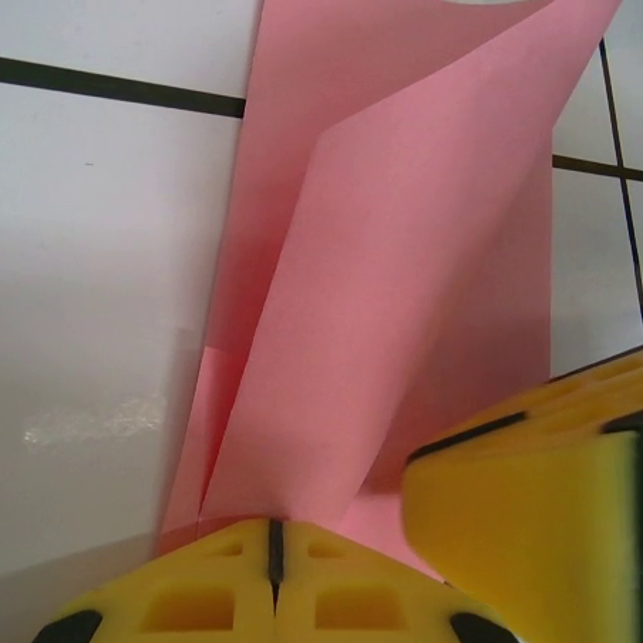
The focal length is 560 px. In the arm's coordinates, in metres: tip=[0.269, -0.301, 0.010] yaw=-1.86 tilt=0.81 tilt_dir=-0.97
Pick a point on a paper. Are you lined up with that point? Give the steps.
Paper: pixel (399, 256)
Going straight down, the gripper lands at: (262, 545)
Offset right in the picture: about 0.032 m
Offset up in the picture: about 0.056 m
Picture right, in the arm's axes = (cos(yaw), sin(yaw)) = (cos(-1.86), sin(-1.86)) = (-0.285, -0.958)
Picture up, in the arm's axes = (-sin(yaw), cos(yaw)) = (0.958, -0.285)
Move = offset right * picture right + offset up * picture up = 0.032 * (-0.285, -0.958) + 0.056 * (0.958, -0.285) = (0.045, -0.047) m
New position = tip + move = (0.269, -0.301) + (0.045, -0.047) = (0.314, -0.348) m
Length of the move = sqrt(0.045^2 + (-0.047)^2) = 0.065 m
Lined up (within 0.02 m)? 0.065 >= 0.02, so no
